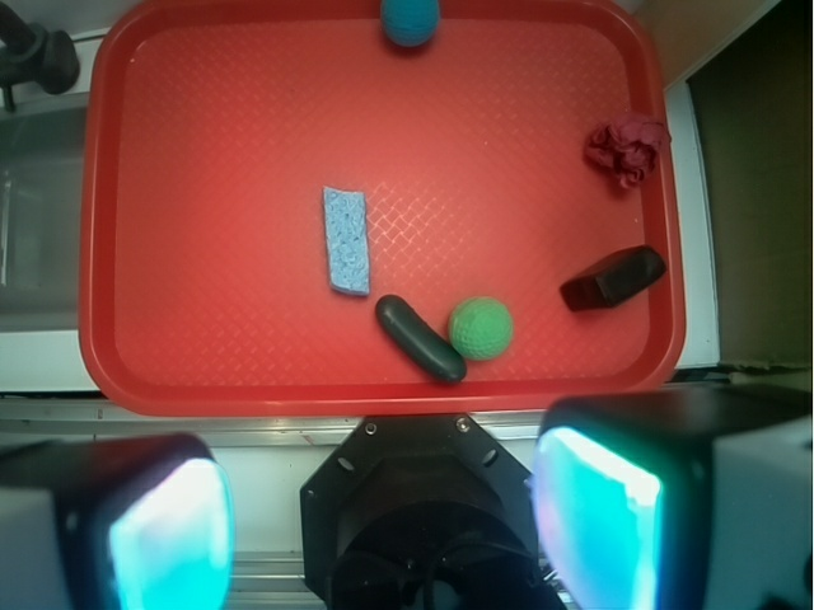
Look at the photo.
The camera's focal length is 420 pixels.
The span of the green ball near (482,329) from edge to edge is 40 millimeters.
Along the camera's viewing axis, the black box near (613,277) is 254 millimeters out.
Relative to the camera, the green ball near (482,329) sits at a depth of 258 millimeters.
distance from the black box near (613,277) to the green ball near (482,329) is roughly 87 millimeters
